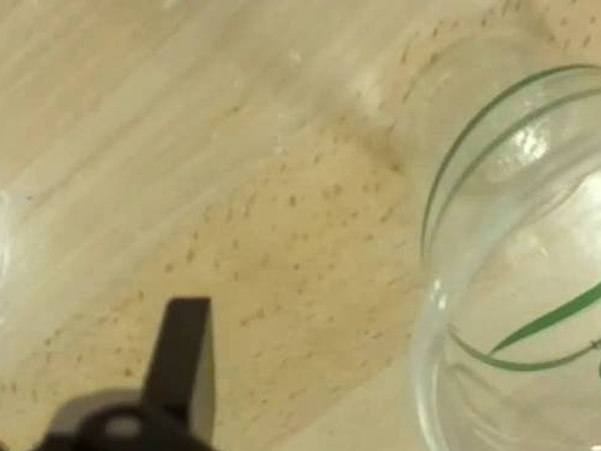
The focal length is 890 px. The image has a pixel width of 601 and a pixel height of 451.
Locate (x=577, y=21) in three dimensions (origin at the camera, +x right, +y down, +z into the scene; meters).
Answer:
(0.075, -0.055, 0.243)

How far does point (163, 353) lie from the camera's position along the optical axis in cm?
13.4

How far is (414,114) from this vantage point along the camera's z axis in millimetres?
250

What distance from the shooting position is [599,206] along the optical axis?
0.26m

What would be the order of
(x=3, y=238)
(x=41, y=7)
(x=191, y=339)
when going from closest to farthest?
(x=191, y=339) → (x=41, y=7) → (x=3, y=238)

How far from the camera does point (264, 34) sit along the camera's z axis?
0.778ft

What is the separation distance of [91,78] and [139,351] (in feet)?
0.28

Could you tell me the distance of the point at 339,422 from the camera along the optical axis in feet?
0.96

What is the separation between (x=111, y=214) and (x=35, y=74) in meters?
0.04

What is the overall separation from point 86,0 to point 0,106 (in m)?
0.04

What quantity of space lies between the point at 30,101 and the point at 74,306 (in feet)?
0.21

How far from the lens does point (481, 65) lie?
24.6cm

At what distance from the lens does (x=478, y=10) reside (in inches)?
9.43

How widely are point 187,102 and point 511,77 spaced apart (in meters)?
0.09

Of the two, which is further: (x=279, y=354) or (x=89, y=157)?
(x=279, y=354)

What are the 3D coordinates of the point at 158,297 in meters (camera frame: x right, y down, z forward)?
(-0.043, 0.022, 0.267)

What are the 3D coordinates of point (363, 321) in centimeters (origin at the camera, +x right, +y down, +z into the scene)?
(2.0, 3.0, 27.8)

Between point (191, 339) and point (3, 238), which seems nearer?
point (191, 339)

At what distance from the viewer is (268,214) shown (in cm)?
25.9

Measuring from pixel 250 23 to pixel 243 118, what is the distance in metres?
0.03

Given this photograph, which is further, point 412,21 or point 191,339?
point 412,21

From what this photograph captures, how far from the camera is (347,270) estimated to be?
10.62 inches

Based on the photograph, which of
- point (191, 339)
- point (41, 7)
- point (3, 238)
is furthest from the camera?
point (3, 238)
